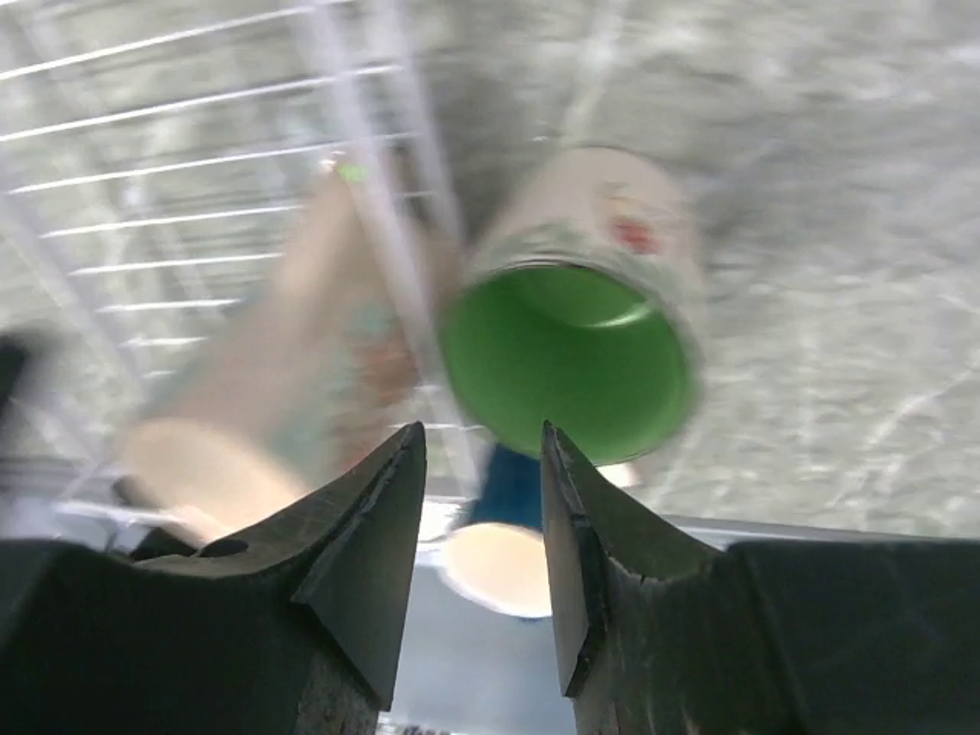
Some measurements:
How far forward along the tool axis does the dish rack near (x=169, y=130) sit relative to the gripper's fingertips?

approximately 23.4 centimeters

How far must the arm move sideways so the gripper is aligned with the dish rack?

18.5 centimeters to the left

